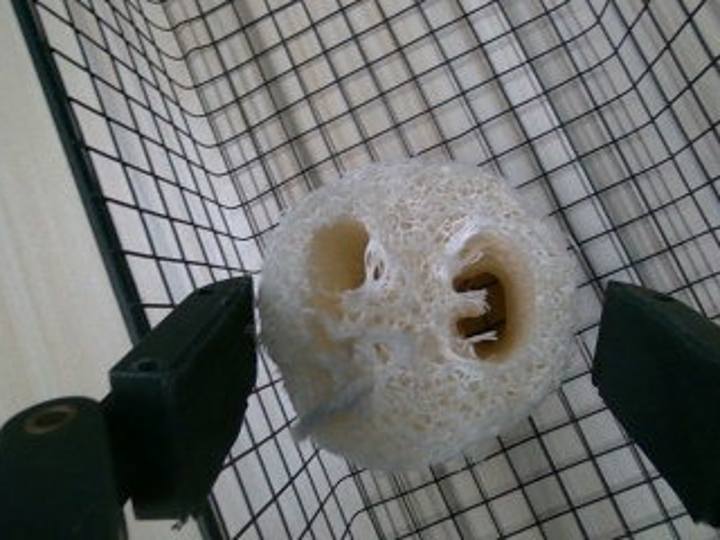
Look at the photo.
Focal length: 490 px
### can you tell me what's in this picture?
a round, pale loofah slice with holes in it sits over a dark wire basket, with black gripper jaws on either side.

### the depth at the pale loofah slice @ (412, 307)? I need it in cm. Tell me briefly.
The estimated depth of the pale loofah slice @ (412, 307) from the camera is 9.0 cm.

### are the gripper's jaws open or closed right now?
they're open, with one on each side of the view.

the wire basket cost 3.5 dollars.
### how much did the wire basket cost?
3.5 dollars

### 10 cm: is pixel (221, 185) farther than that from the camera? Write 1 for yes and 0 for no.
1

